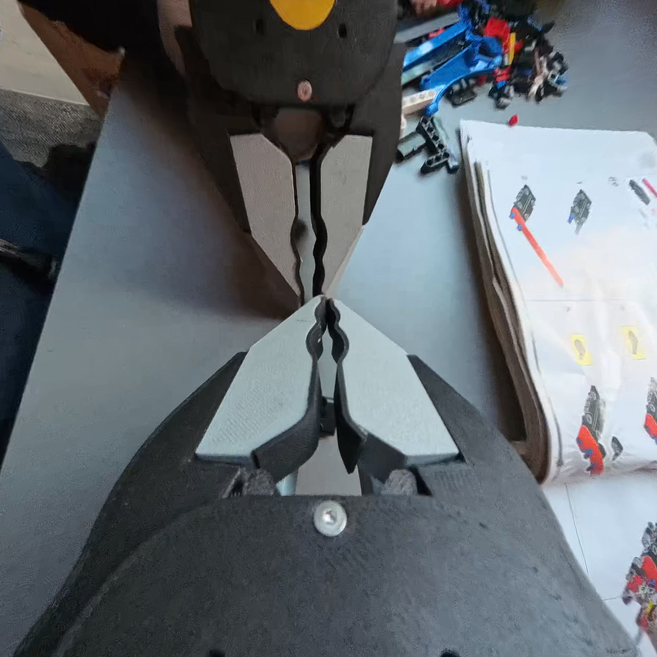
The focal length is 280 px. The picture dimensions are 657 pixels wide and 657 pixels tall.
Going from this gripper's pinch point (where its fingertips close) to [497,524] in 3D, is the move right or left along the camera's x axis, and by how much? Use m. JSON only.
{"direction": "right", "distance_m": 0.033}

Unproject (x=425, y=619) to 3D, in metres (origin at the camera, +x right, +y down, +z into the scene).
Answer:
(0.014, 0.041, 0.039)

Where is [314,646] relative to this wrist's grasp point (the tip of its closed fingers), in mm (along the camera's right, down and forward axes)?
(-1, 57, -116)

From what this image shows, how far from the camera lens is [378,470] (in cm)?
7.0

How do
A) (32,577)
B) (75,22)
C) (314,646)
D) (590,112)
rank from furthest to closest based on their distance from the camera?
(590,112)
(75,22)
(32,577)
(314,646)

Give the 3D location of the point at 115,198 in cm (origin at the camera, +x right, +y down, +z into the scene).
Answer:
(-14.2, -8.7, 18.4)

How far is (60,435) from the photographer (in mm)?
159

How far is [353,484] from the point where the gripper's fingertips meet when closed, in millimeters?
117

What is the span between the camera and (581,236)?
215 mm

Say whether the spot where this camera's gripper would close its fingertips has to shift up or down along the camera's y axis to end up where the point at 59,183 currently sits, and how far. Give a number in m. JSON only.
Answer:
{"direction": "up", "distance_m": 0.127}

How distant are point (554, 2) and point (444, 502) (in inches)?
17.78

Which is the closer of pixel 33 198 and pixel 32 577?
pixel 32 577

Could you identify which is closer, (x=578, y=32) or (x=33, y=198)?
(x=33, y=198)

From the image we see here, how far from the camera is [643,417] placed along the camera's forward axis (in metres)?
0.181

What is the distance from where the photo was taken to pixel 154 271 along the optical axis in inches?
7.08

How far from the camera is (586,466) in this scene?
16.8 cm

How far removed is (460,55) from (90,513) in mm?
408

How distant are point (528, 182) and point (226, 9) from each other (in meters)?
0.229

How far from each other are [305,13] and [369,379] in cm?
13.0

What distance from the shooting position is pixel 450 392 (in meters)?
0.082

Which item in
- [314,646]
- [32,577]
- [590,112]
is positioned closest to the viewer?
[314,646]

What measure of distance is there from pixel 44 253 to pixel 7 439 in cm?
12.2

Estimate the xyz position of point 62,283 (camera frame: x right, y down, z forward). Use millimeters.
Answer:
(-165, -28, 171)

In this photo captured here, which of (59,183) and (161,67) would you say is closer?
(161,67)

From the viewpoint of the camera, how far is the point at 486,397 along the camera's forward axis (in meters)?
0.197

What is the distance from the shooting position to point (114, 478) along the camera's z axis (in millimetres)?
159

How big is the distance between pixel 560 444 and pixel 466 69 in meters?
0.289
